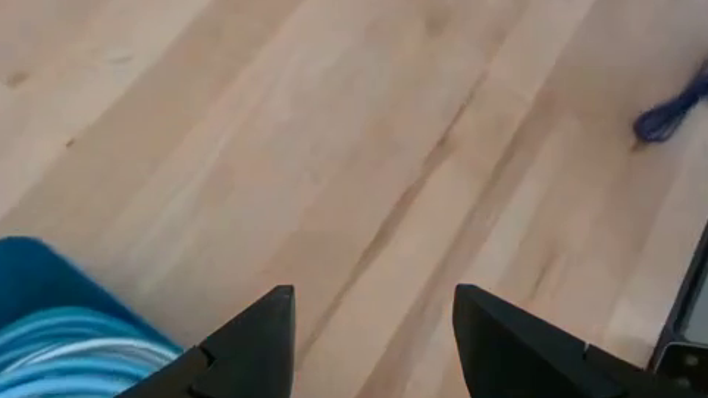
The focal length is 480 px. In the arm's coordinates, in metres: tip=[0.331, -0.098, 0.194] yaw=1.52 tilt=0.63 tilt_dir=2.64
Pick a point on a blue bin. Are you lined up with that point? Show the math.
Blue bin: pixel (9, 279)
Going straight down, the gripper lands at: (246, 312)
Gap right in the picture ≈ -0.122 m
Gap up in the picture ≈ 0.014 m
Picture right, in the arm's axes = (cos(yaw), sin(yaw)) = (cos(1.52), sin(1.52)) = (0.051, 0.999)
Picture up, in the arm's axes = (-sin(yaw), cos(yaw)) = (-0.999, 0.051)
Move = gap right × picture right + gap up × picture up = -0.122 × (0.051, 0.999) + 0.014 × (-0.999, 0.051) = (-0.020, -0.121) m
Goal = tip + move = (0.331, -0.098) + (-0.020, -0.121) = (0.311, -0.219) m
Distance to move = √((-0.020)² + (-0.121)²) = 0.123 m
Lined up (within 0.02 m)? 0.123 ≥ 0.02, so no
